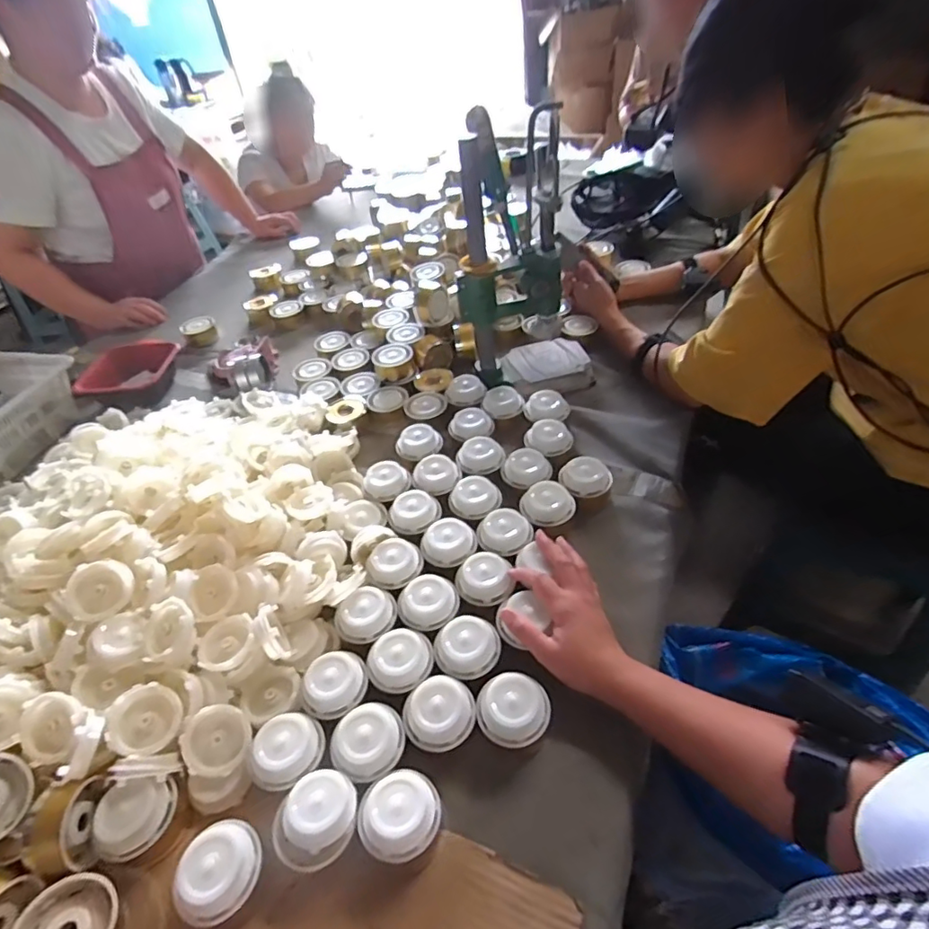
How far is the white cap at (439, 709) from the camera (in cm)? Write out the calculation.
Edge pixels: (439, 674), (439, 753)
True size ≈ 7.3 cm
Size in pixels = 753 - 674 = 79 px
Focal length ≈ 540 px
Depth = focal length * true size / size in pixels = 540 * 7.3 / 79 = 49.9 cm
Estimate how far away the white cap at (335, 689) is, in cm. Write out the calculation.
Edge pixels: (336, 650), (336, 720)
True size ≈ 6.7 cm
Size in pixels = 720 - 650 = 70 px
Depth = focal length * true size / size in pixels = 540 * 6.7 / 70 = 51.7 cm
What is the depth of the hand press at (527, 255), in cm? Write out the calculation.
Edge pixels: (488, 113), (488, 387)
True size ≈ 40.0 cm
Size in pixels = 387 - 113 = 274 px
Depth = focal length * true size / size in pixels = 540 * 40.0 / 274 = 78.8 cm
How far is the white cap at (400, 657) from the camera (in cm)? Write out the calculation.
Edge pixels: (366, 661), (434, 661)
True size ≈ 6.7 cm
Size in pixels = 434 - 366 = 68 px
Depth = focal length * true size / size in pixels = 540 * 6.7 / 68 = 53.2 cm
